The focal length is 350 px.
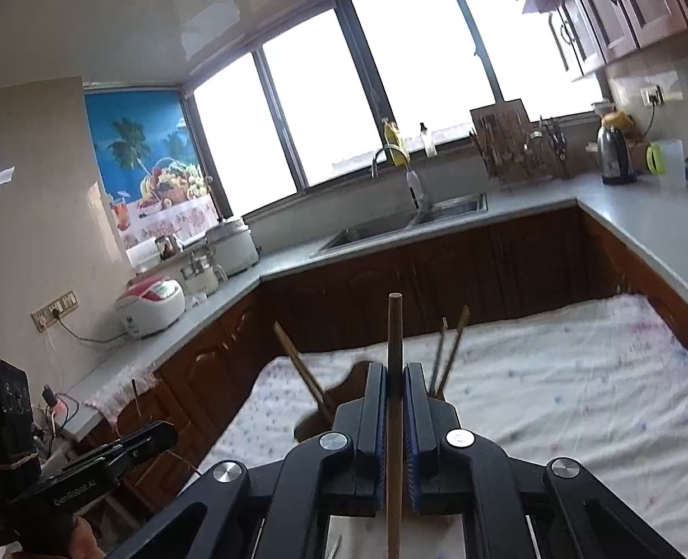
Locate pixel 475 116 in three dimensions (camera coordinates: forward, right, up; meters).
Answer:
(1.401, 0.592, 0.769)

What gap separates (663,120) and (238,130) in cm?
249.8

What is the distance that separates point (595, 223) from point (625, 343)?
0.651 metres

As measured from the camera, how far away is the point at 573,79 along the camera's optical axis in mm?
1181

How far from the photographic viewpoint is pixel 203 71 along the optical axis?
2077 mm

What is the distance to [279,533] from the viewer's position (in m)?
0.049

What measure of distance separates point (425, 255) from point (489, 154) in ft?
1.939

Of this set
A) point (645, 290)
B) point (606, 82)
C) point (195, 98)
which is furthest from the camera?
point (195, 98)

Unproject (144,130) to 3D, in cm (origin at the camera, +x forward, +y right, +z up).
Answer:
(186.4, -135.7, 97.5)

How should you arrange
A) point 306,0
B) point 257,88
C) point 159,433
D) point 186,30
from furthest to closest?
point 257,88, point 306,0, point 186,30, point 159,433

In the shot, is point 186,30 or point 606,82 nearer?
point 606,82

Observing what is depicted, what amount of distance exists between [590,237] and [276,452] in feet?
3.691

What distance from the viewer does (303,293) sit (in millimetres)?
1591

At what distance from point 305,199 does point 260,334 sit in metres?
0.921

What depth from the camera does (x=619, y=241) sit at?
2.171ft

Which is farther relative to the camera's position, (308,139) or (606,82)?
(308,139)

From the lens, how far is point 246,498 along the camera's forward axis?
6.2cm

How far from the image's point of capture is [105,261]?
1446mm

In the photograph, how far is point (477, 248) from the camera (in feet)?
4.062

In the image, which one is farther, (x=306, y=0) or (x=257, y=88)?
(x=257, y=88)

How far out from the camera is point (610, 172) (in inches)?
38.02

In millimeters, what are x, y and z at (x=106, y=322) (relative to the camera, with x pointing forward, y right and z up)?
(1377, -1163, -201)

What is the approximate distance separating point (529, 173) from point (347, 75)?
3.998 feet
